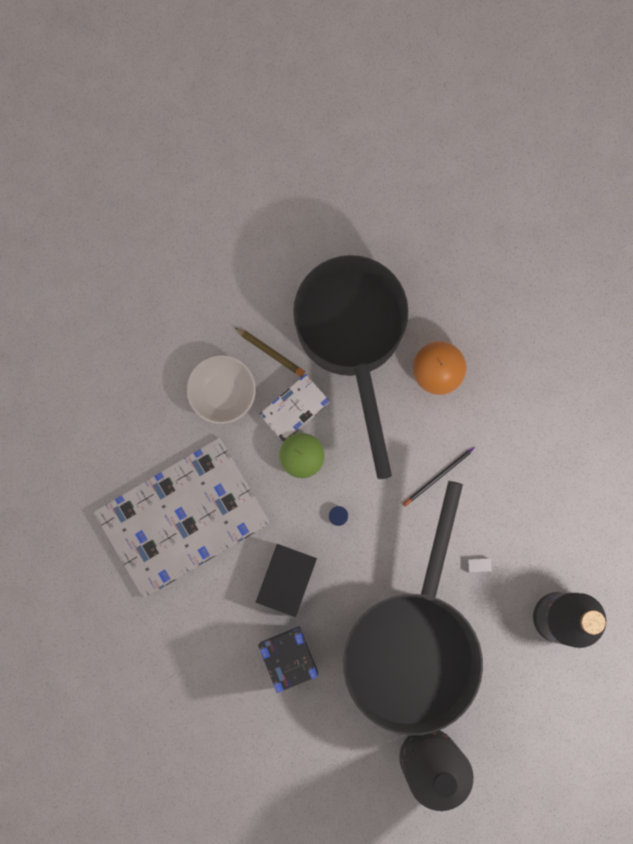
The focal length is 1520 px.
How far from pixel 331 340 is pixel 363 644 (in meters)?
0.464

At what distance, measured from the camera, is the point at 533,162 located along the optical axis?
235.4 cm

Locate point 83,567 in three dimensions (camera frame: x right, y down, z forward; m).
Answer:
(-0.352, 0.220, 2.291)

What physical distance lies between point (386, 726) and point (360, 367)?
52.0 cm

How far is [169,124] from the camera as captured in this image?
2363 millimetres

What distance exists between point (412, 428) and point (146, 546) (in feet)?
1.446

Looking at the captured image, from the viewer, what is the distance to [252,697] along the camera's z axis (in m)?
2.270

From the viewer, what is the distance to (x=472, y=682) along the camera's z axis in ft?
7.272

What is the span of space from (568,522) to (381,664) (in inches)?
13.96

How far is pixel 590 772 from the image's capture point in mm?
2256

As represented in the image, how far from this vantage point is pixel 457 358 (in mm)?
2254

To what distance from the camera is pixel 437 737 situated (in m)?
2.127

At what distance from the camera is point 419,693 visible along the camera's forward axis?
2265mm

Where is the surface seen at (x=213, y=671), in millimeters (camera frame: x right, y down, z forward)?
(-154, 374, 2274)
